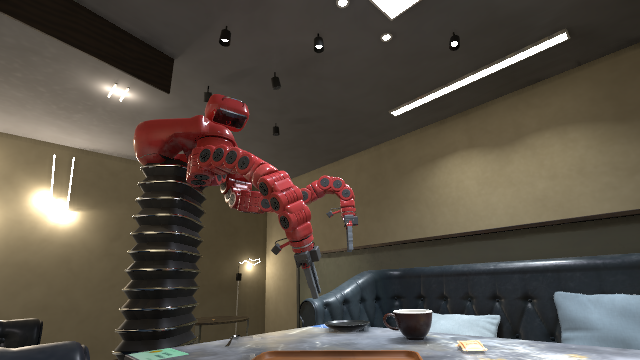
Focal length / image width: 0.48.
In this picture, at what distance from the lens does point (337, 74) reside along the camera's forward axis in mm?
2896

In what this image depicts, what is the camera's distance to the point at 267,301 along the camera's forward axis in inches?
217.82

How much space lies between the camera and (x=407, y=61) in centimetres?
275.6

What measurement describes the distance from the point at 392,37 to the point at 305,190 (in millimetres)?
1693

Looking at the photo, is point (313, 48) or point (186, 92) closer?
point (313, 48)

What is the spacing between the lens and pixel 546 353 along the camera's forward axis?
2.138 ft

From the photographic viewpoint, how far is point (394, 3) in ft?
7.03

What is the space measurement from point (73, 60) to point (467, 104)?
3.74 metres

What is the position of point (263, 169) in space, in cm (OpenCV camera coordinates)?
(-16.4, -3.0, 92.1)

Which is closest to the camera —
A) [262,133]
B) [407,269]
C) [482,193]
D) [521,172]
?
[407,269]

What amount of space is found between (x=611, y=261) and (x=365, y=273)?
3.819ft

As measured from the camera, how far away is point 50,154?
3986 mm

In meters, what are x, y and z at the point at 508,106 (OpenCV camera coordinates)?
(1.943, -0.758, 3.269)

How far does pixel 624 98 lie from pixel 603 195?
32.45 inches

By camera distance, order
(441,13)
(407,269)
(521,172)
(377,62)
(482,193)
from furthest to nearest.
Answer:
(482,193), (521,172), (377,62), (441,13), (407,269)

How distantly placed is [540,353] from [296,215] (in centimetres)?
62.0

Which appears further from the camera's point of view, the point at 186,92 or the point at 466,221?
the point at 466,221

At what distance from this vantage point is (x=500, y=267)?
1.67 metres

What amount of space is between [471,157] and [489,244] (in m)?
1.76

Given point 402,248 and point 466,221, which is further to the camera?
point 466,221

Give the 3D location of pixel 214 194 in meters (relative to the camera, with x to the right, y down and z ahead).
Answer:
(-1.797, 0.247, 5.402)

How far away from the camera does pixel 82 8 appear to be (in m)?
2.11

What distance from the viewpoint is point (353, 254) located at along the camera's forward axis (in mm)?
2669
